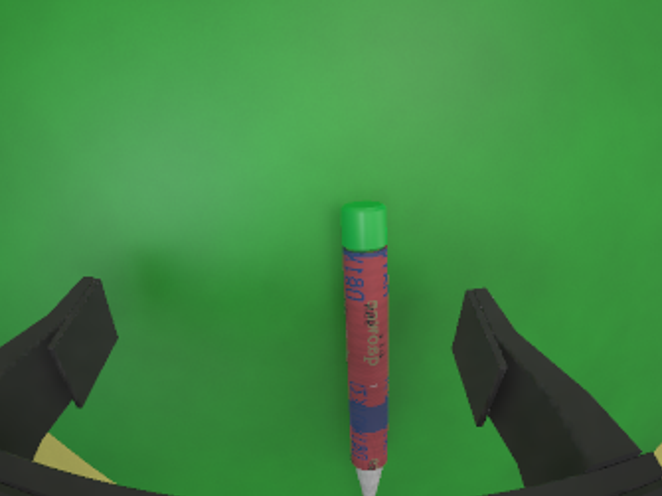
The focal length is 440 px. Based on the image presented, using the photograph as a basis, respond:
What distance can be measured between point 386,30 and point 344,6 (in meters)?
0.014

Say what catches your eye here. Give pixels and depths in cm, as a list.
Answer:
- marker [366, 336]: 12.5 cm

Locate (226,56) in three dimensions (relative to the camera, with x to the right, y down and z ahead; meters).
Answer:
(-0.030, -0.053, 0.112)

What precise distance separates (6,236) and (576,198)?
0.192m

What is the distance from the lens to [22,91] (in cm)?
10.7

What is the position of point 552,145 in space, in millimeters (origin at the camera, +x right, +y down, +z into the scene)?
(72, -31, 128)

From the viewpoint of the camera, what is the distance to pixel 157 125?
11.5 centimetres

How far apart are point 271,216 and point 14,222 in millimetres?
87

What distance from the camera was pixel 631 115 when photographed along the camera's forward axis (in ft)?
0.419

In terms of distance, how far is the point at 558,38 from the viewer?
0.118 meters

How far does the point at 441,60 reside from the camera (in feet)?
0.385

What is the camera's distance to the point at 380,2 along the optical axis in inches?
4.37

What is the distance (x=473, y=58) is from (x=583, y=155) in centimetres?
5.2

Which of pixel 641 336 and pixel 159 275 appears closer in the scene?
pixel 159 275

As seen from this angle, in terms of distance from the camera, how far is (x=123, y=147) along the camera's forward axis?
116mm

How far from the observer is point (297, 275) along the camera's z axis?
131mm
